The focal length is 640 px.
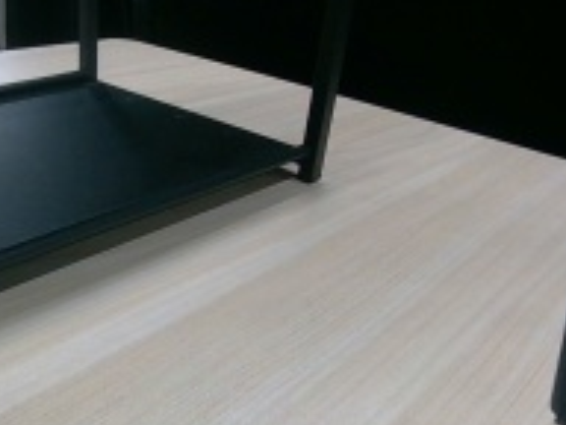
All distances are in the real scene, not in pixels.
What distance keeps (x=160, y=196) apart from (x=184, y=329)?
8.9 cm

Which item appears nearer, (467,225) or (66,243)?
(66,243)

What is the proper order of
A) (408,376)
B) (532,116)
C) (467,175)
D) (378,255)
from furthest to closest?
(532,116)
(467,175)
(378,255)
(408,376)

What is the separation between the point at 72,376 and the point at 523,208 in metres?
0.289

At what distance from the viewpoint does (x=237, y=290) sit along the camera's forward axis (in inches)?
11.15

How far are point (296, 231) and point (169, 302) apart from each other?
9.2 cm

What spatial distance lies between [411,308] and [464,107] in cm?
80.5

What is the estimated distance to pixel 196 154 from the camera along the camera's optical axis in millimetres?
381

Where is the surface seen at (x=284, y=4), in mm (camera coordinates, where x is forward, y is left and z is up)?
(1217, 2, 384)

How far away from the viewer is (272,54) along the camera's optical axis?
125.8 cm

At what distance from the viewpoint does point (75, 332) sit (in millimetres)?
241

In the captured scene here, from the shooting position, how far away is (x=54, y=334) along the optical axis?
23.8cm

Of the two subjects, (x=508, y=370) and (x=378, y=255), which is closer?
(x=508, y=370)

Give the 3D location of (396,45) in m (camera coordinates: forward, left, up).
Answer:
(1.093, -0.180, 0.271)

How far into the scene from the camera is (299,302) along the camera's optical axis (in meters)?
0.280

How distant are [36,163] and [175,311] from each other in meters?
0.136

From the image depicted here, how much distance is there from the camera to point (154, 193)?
12.61 inches

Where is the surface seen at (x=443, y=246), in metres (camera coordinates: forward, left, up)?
(0.343, -0.081, -0.018)

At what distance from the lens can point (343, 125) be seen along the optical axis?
1.673ft

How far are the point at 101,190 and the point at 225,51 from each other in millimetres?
1056

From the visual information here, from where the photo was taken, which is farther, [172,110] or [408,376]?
[172,110]

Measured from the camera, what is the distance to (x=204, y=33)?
135.4cm

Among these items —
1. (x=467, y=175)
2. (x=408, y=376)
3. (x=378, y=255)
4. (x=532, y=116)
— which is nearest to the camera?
(x=408, y=376)
